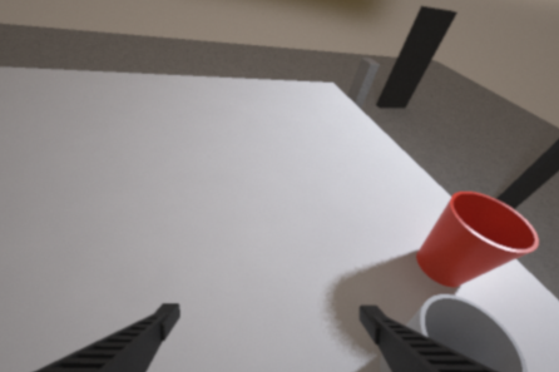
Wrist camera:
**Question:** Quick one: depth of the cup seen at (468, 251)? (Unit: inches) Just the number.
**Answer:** 10.5

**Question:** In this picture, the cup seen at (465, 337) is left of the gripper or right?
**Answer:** right

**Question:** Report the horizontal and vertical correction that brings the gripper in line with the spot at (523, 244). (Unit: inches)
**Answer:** right: 9.8, up: 0.2

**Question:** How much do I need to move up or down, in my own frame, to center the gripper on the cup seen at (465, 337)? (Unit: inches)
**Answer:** down: 2.1

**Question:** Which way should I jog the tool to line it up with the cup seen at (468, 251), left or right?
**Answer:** right

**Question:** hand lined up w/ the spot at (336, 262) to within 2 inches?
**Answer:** Nope

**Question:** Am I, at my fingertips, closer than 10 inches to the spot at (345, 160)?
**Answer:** Nope

